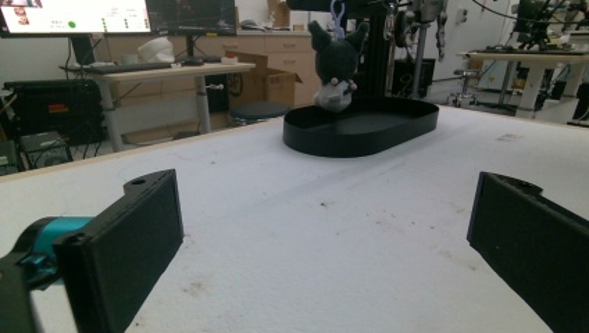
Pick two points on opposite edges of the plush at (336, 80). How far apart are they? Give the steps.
Actual size ≈ 11.0 cm
Edge pixels: (336, 111), (338, 39)
Apparent size = √((338 − 336)² + (111 − 39)²) = 72 px
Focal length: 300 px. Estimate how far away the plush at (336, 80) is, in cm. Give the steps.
Distance = focal length × actual size ÷ apparent size = 300 × 11.0 ÷ 72 = 45.8 cm
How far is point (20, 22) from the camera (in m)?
1.204
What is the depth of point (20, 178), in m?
0.333
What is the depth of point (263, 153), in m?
0.384
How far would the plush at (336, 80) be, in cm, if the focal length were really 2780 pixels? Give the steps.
Distance = focal length × actual size ÷ apparent size = 2780 × 11.0 ÷ 72 = 424.7 cm
